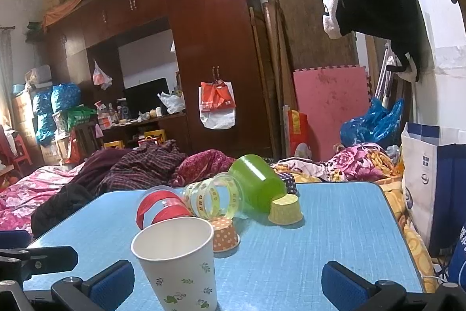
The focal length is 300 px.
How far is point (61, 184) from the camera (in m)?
1.666
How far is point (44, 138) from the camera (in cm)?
274.4
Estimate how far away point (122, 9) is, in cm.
239.1
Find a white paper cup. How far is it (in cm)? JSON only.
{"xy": [173, 281], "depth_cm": 21.4}
